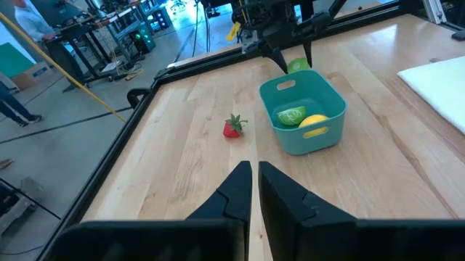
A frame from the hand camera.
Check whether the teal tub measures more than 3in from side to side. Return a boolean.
true
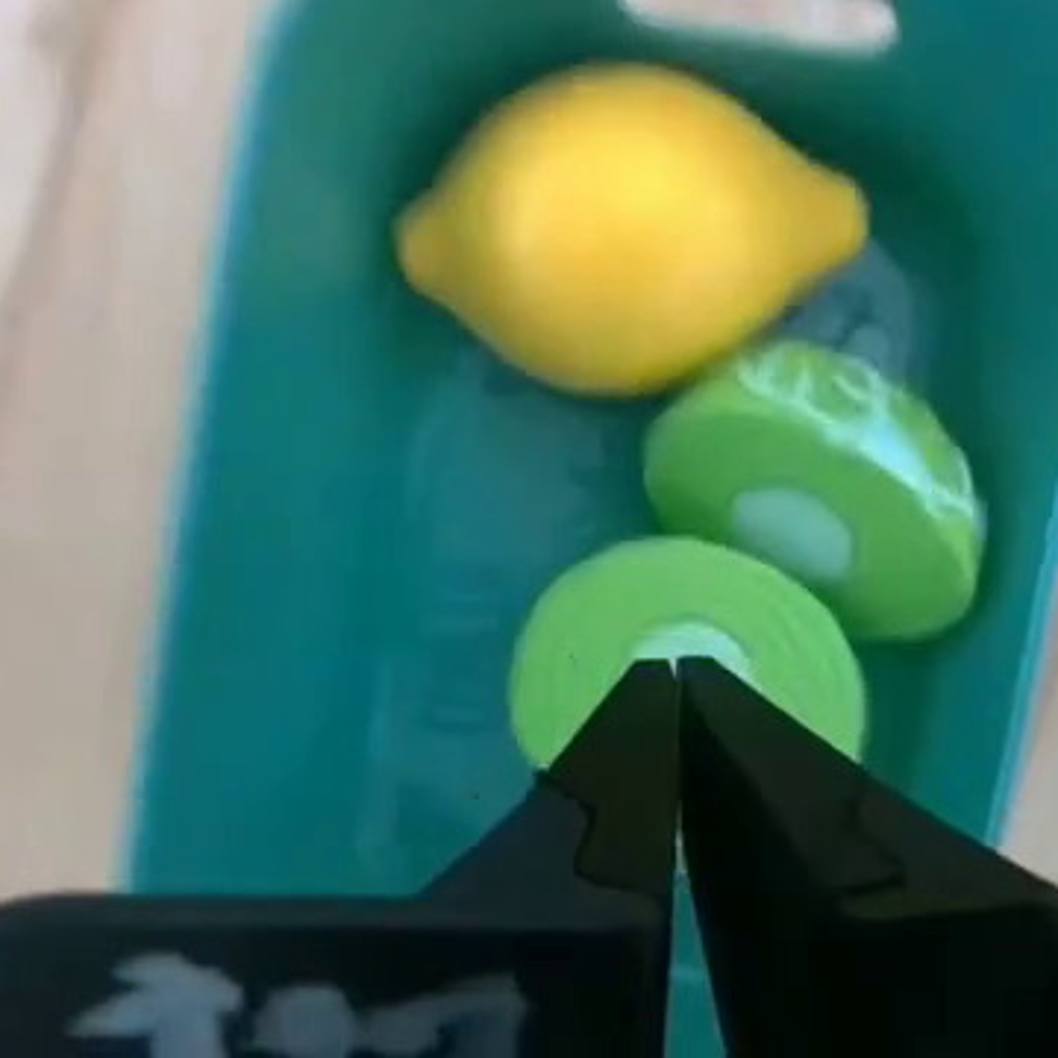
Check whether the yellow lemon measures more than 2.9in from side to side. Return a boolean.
false
